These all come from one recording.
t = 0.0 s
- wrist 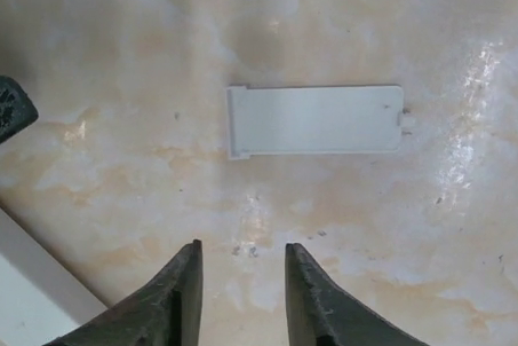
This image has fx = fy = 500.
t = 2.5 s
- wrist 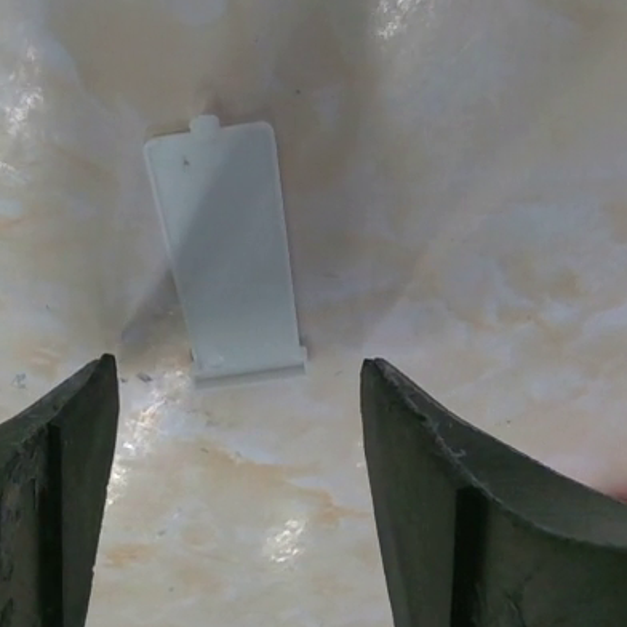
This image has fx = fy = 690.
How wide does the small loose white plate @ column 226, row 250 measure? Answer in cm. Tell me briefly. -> 2.4 cm, roughly.
